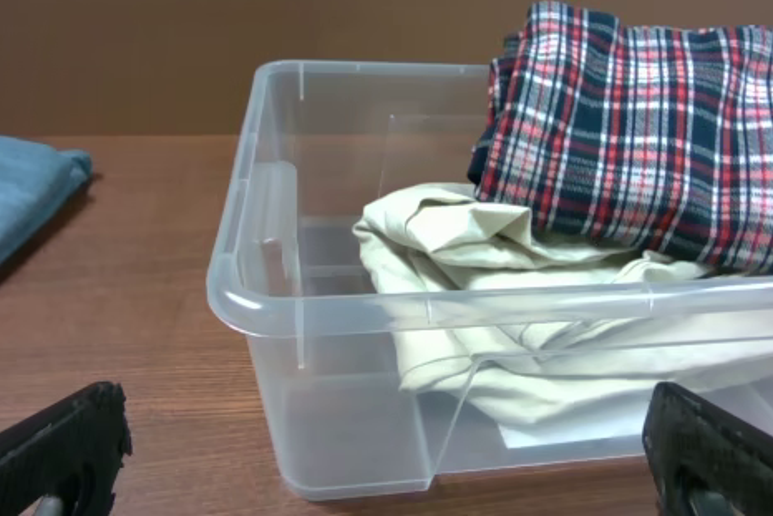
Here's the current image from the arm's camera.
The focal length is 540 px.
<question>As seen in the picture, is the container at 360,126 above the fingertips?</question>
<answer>Yes.</answer>
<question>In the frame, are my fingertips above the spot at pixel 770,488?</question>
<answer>Yes.</answer>
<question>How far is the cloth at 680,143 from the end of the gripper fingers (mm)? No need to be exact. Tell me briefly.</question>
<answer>Around 218 mm to the cloth at 680,143.</answer>
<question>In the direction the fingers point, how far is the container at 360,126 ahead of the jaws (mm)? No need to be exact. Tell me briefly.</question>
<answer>Looks like 333 mm.</answer>
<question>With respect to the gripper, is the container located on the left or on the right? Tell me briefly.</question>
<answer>Left, judging by the image.</answer>
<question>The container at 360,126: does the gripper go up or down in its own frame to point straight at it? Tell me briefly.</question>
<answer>Move down.</answer>
